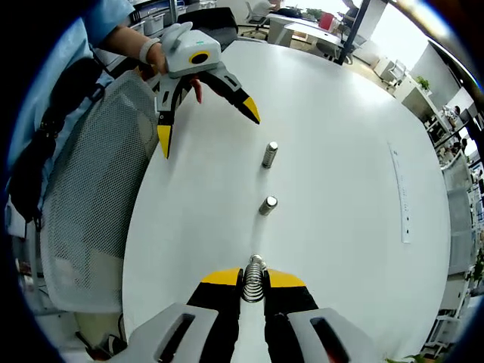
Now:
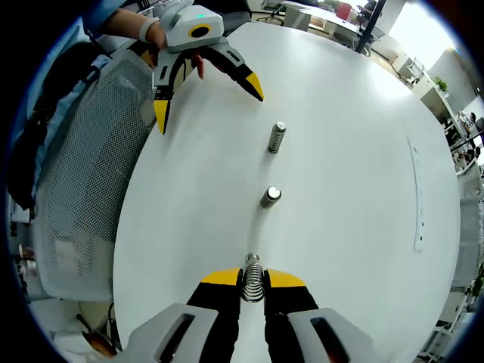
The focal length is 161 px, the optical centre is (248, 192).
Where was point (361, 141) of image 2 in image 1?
[346, 150]
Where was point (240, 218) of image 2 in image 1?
[243, 226]
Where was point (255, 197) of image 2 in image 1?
[254, 206]
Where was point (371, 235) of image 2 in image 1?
[361, 233]
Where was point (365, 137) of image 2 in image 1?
[349, 146]
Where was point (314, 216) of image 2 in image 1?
[307, 220]
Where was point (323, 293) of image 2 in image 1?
[321, 292]
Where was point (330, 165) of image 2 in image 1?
[318, 175]
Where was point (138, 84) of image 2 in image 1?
[140, 103]
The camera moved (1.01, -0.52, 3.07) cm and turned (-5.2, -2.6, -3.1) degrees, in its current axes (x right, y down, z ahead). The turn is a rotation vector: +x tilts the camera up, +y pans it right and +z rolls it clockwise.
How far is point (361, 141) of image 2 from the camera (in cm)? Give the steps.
In image 1: (346, 150)
Lens distortion: too large to triangulate
Estimated depth ≈ 23.9 cm
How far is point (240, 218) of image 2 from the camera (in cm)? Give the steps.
In image 1: (243, 226)
Lens distortion: small
With the camera's turn undone = (243, 226) rotated by (5.2, 2.6, 3.1) degrees = (249, 211)
Shift in x = 249 − 240 = 9 px, too small to triangulate
Estimated depth ≈ 20.4 cm
